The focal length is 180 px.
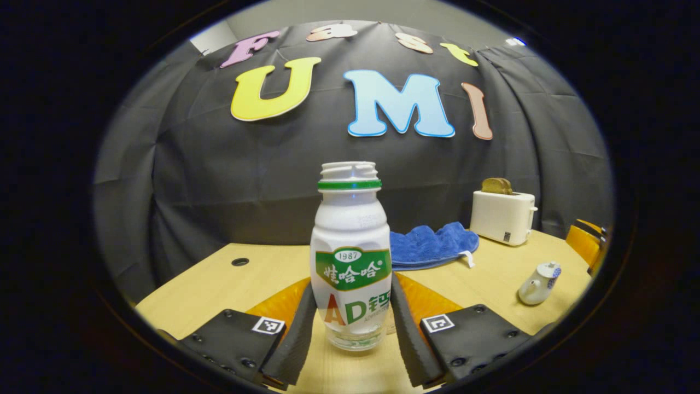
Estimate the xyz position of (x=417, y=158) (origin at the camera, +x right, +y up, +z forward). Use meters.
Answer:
(0.220, 0.155, 0.537)

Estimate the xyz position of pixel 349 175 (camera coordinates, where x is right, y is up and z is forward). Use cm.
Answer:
(-0.1, 1.6, 9.8)

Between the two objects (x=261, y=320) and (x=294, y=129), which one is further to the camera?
(x=294, y=129)

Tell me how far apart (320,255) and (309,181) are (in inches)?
18.06

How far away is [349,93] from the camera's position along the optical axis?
49.5cm

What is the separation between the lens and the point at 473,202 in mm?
547

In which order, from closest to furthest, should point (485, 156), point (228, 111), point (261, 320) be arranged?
point (261, 320)
point (228, 111)
point (485, 156)

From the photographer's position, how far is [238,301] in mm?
247

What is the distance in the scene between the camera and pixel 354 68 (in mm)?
479

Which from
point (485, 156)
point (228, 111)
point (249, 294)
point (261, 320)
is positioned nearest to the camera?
point (261, 320)

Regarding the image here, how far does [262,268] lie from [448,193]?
2.188 ft

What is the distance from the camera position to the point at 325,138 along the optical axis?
514 millimetres

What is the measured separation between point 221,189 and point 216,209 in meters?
0.095

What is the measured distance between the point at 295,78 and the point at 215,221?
2.275 feet

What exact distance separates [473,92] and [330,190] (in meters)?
0.910

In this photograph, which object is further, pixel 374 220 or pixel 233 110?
pixel 233 110

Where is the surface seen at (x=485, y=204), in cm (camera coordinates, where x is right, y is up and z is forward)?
(47.7, -1.7, 48.6)

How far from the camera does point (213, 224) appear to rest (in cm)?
53.4

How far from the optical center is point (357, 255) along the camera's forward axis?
0.302 ft

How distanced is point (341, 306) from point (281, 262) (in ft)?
1.423

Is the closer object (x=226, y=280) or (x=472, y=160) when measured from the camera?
(x=226, y=280)

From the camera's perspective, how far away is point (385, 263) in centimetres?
10.1

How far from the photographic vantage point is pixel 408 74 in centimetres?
48.8
